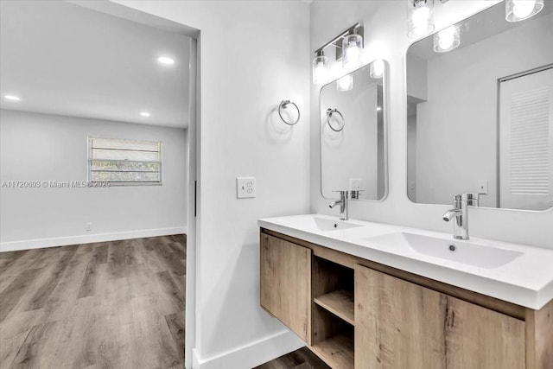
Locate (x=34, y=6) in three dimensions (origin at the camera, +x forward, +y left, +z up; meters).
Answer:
(1.81, 1.69, 1.24)

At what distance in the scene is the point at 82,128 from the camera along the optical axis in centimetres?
487

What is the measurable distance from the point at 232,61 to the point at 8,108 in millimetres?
4982

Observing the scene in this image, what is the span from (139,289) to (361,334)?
104 inches

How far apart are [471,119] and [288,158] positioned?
3.49 ft

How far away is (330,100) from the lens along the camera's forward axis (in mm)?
1775

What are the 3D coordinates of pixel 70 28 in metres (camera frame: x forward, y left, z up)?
(2.08, 1.66, 1.25)

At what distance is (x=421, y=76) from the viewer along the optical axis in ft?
4.17

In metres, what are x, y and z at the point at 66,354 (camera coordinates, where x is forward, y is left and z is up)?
(1.73, 1.40, -1.14)

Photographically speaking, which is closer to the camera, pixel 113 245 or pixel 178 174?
pixel 113 245

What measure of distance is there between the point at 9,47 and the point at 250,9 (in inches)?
92.6

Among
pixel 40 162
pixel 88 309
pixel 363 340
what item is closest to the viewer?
pixel 363 340

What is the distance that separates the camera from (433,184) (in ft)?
3.99

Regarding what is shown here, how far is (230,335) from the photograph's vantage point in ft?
5.24

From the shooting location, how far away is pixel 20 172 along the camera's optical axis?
14.4 ft

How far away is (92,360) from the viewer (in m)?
1.67

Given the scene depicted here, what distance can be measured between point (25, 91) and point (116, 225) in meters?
2.68

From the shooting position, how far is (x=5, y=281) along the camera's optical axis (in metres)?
3.03

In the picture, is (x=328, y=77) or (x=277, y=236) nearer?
(x=277, y=236)

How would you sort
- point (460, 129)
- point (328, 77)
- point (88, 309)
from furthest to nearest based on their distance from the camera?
point (88, 309)
point (328, 77)
point (460, 129)

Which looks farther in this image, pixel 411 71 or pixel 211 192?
pixel 211 192

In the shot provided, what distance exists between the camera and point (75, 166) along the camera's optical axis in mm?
4777

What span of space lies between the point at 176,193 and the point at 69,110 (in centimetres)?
238
